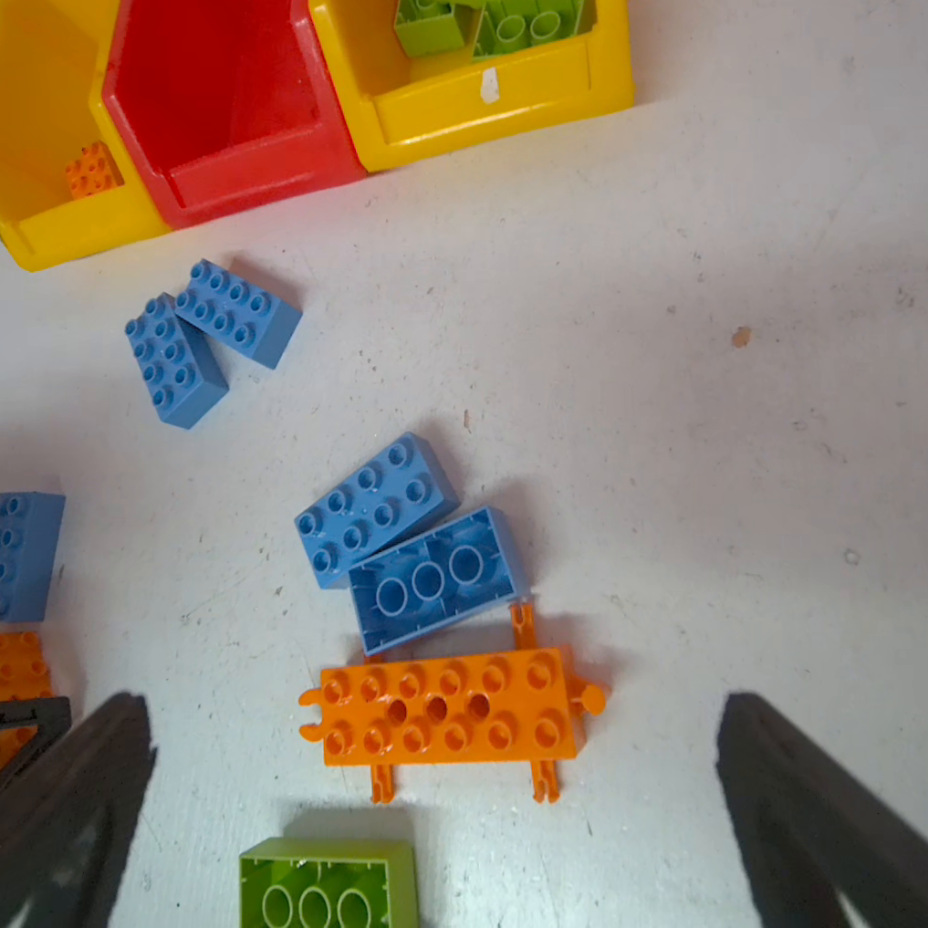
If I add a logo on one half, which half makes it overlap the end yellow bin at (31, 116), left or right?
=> Left
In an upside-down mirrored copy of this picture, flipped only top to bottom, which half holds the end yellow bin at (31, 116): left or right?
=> Left
